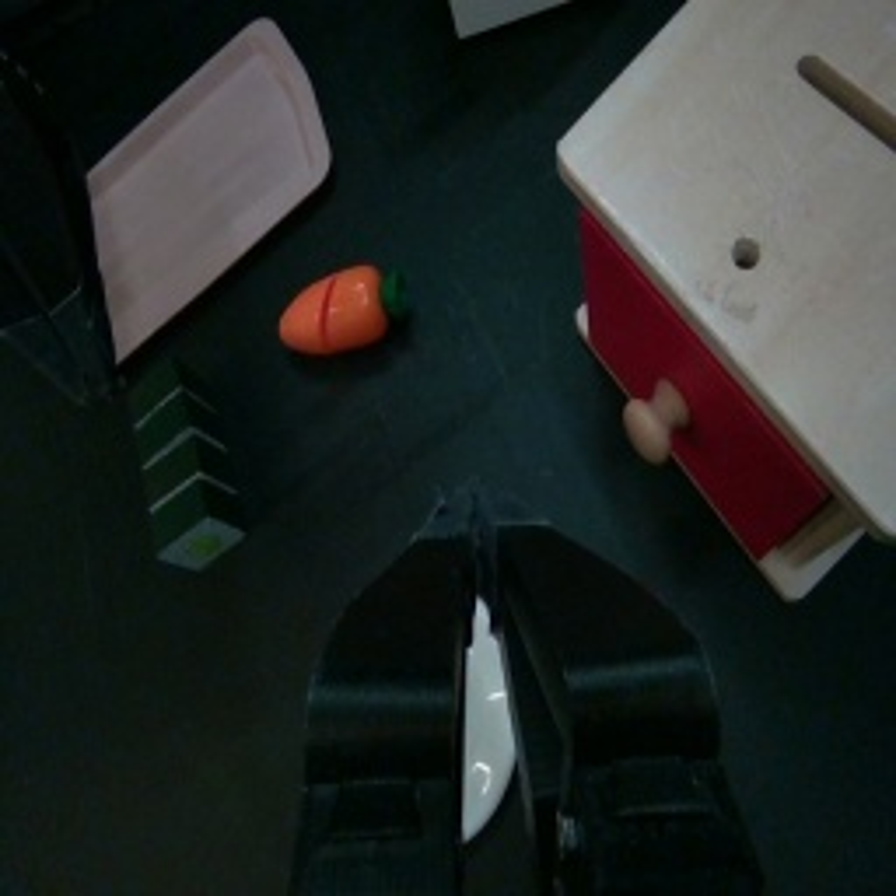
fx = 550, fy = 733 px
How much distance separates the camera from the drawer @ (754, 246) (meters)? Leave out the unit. 0.183
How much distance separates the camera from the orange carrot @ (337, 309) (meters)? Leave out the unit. 0.332
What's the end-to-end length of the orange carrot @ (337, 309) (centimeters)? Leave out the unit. 7.9
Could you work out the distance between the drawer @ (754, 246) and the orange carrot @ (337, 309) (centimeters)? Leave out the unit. 22.6
